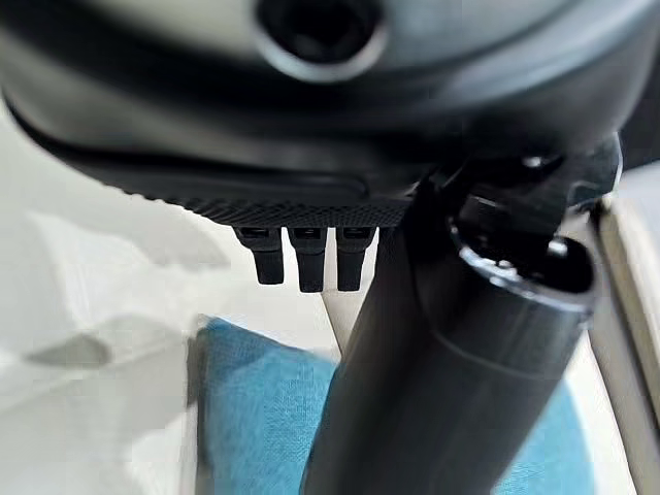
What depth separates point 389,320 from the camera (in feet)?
0.249

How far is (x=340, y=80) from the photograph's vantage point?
0.050 meters

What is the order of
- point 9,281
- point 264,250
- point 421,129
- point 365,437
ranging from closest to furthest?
point 421,129 → point 365,437 → point 264,250 → point 9,281

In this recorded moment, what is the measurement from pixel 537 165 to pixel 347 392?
0.072 meters

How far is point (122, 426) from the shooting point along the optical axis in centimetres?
23.6

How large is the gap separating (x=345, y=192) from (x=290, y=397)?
0.221 m

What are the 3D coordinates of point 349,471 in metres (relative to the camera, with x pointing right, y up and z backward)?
(0.001, -0.057, -0.084)

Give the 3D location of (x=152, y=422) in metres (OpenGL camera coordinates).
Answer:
(-0.155, -0.131, -0.251)

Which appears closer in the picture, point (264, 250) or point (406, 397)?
point (406, 397)

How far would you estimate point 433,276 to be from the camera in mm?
65

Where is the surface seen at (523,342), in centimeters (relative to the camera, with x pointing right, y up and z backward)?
(3.4, -1.6, -6.0)

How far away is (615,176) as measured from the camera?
0.220 feet

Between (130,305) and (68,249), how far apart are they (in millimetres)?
60

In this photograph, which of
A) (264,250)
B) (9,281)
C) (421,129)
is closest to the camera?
(421,129)

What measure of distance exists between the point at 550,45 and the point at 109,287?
11.79 inches

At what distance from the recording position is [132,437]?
23.9 cm

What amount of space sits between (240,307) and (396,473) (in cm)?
28.4

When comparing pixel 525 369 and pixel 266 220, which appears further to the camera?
pixel 266 220

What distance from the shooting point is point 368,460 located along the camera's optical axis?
0.080 metres

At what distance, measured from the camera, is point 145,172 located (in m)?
0.063

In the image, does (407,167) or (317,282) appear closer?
(407,167)

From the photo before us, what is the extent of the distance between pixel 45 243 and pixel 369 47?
0.913 feet

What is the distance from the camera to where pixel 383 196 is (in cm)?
7.2
